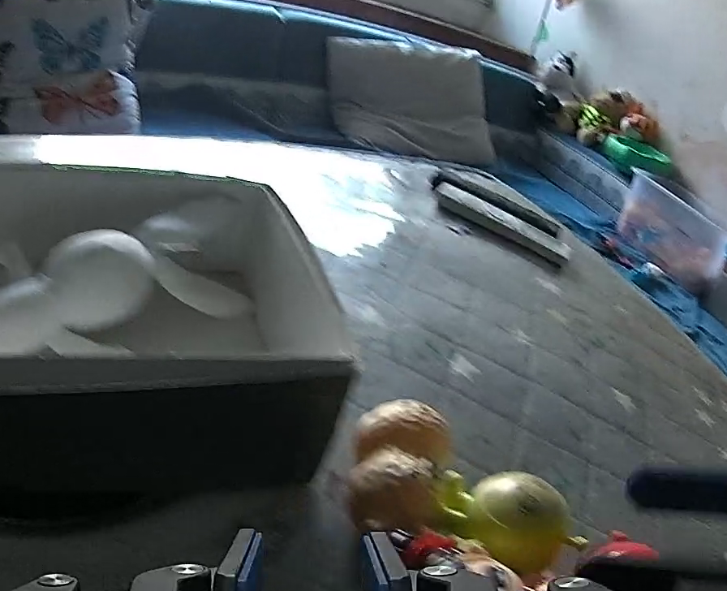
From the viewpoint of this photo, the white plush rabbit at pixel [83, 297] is 274 mm away.
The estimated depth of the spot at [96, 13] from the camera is 1363 mm.
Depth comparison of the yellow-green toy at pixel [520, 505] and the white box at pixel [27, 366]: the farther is the yellow-green toy.
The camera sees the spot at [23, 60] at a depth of 1291 mm.
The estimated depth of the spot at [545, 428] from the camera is 369 mm.
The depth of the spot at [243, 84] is 1856 mm.
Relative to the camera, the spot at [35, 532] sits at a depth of 201 mm.
